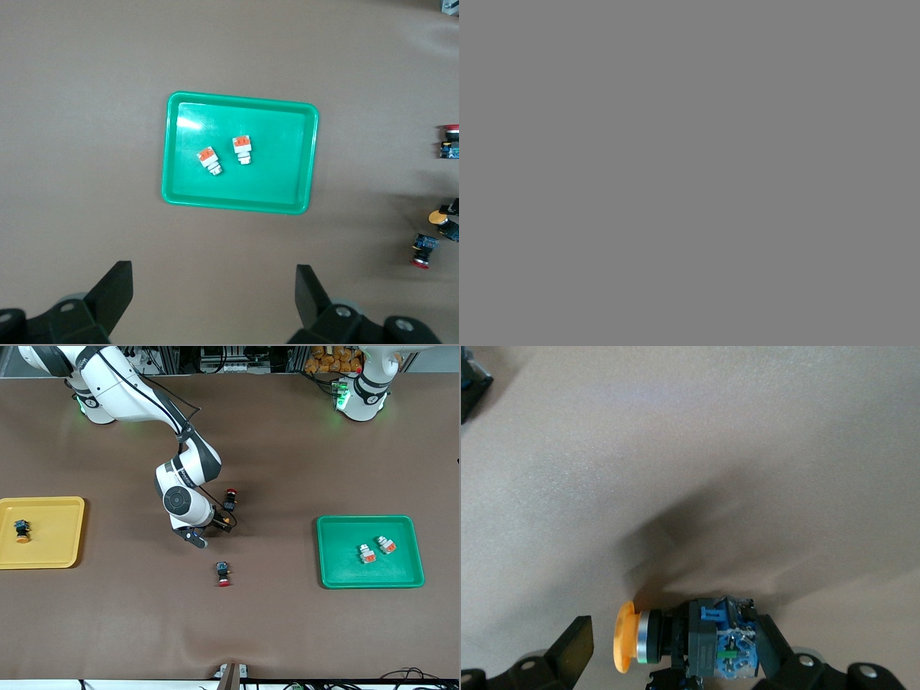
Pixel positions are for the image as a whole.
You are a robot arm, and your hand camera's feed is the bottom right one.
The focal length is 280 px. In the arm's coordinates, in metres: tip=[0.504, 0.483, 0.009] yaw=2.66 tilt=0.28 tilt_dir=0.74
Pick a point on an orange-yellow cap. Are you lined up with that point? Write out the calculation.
Orange-yellow cap: at (625, 637)
Going straight down, the gripper lands at: (673, 620)
Offset right in the picture ≈ -0.024 m
Offset up in the picture ≈ 0.002 m
Picture right, in the arm's axes = (cos(yaw), sin(yaw)) = (cos(2.66), sin(2.66)) = (-0.886, 0.463)
Picture up, in the arm's axes = (-sin(yaw), cos(yaw)) = (-0.463, -0.886)
Move = offset right × picture right + offset up × picture up = -0.024 × (-0.886, 0.463) + 0.002 × (-0.463, -0.886) = (0.020, -0.013) m
New position = tip + move = (0.504, 0.483) + (0.020, -0.013) = (0.524, 0.470) m
Distance to move = √(0.020² + (-0.013)²) = 0.024 m
Lined up (within 0.02 m)? 0.024 ≥ 0.02, so no
